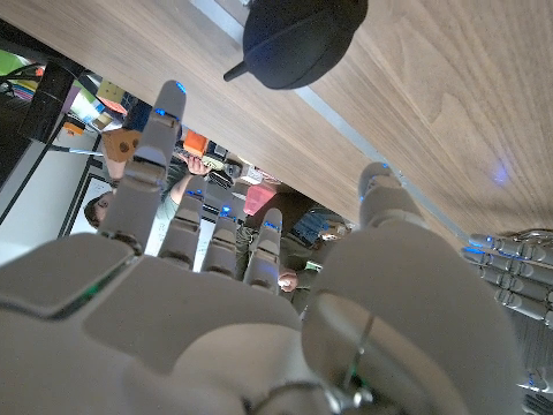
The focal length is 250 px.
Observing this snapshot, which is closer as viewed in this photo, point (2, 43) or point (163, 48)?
point (163, 48)

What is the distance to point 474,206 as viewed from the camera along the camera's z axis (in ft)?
1.269

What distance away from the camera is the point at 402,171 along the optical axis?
34.4 cm

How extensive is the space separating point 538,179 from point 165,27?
0.378m

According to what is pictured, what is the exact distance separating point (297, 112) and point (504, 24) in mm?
173

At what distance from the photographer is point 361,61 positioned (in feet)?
0.625

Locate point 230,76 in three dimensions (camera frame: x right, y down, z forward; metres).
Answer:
(-0.039, -0.101, 0.216)

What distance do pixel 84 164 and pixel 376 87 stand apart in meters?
2.062

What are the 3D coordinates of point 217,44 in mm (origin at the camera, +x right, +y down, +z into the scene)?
(-51, -127, 218)

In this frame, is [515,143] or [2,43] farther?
[2,43]

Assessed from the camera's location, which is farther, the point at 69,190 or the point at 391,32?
the point at 69,190

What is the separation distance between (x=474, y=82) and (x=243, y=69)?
6.34 inches

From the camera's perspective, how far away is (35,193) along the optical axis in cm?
162.0

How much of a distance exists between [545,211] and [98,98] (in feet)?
2.668

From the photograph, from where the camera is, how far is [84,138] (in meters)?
1.483

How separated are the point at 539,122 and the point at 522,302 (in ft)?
0.728

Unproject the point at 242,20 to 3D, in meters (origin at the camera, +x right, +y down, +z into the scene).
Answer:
(-0.025, -0.125, 0.187)

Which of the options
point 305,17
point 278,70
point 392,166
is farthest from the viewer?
point 392,166

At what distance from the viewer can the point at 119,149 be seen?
504mm

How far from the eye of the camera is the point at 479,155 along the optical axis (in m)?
0.257

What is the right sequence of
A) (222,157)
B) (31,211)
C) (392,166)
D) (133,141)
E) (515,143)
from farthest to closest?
1. (31,211)
2. (222,157)
3. (133,141)
4. (392,166)
5. (515,143)

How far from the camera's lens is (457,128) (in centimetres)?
22.9

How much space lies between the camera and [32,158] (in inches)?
17.74
